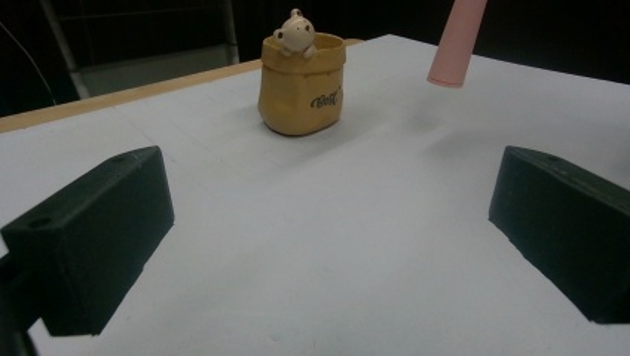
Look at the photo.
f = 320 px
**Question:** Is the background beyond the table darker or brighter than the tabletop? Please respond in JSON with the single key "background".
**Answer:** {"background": "darker"}

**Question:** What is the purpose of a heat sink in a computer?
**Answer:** A heat sink draws heat away from components such as the processor and disperses it to prevent overheating.

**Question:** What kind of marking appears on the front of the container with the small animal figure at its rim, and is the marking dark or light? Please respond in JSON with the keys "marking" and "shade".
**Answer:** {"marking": "lettering", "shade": "dark"}

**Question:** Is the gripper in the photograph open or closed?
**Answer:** The gripper is open.

**Question:** Can you tell if the small tan pot at x=300, y=85 is closer to the camera than pixel x=339, y=315?
**Answer:** no

**Question:** camera to pixel x=46, y=126 longer than camera to pixel x=43, y=172?
**Answer:** yes

**Question:** Report the depth value at pixel x=250, y=195.
**Answer:** ~23.5 centimeters

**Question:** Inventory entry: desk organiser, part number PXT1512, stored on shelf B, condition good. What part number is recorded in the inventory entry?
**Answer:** Part number PXT1512

**Question:** Along the viewing direction, how far away is pixel x=436, y=123?
**Answer:** ~33.7 centimeters

